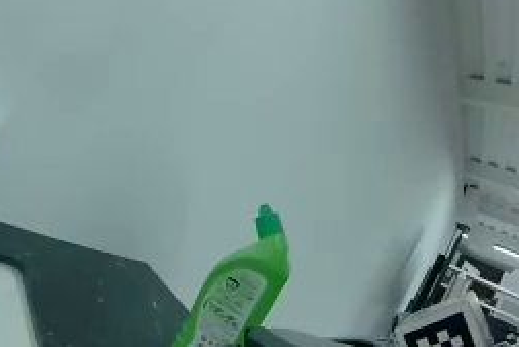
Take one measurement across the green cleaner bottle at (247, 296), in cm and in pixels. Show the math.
True size: about 8.4 cm
Edges: (210, 271), (270, 311)
Apparent size = sqrt((270 - 210)^2 + (311 - 271)^2) = 72 px
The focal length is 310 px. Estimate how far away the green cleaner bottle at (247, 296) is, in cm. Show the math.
Distance = focal length * true size / apparent size = 310 * 8.4 / 72 = 36.2 cm
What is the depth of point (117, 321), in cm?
38.2
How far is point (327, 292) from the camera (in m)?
1.418
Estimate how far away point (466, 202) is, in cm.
398.3
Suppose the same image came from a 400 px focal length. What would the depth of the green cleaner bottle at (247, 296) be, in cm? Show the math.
Distance = focal length * true size / apparent size = 400 * 8.4 / 72 = 46.7 cm
